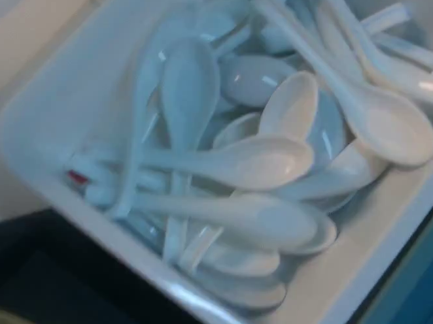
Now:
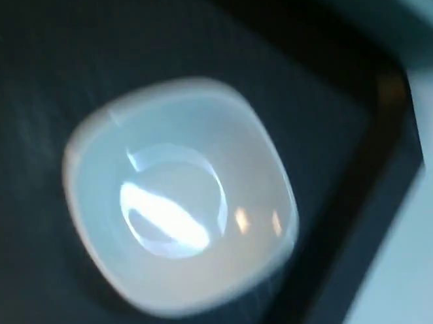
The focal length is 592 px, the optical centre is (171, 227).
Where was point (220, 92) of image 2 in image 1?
out of view
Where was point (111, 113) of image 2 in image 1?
out of view
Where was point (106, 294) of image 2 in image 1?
out of view
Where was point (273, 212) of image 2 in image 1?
out of view
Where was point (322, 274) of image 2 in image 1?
out of view
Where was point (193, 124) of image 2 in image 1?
out of view
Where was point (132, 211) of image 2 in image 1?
out of view
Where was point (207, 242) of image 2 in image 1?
out of view
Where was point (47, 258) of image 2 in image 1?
out of view
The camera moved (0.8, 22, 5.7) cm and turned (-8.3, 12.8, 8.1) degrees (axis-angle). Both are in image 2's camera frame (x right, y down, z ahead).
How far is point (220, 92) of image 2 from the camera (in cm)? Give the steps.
Match in image 1: out of view, so can't triangulate
Depth by eye ≈ 37.7 cm
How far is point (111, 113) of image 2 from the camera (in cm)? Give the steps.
Match in image 1: out of view, so can't triangulate
Depth by eye ≈ 35.3 cm
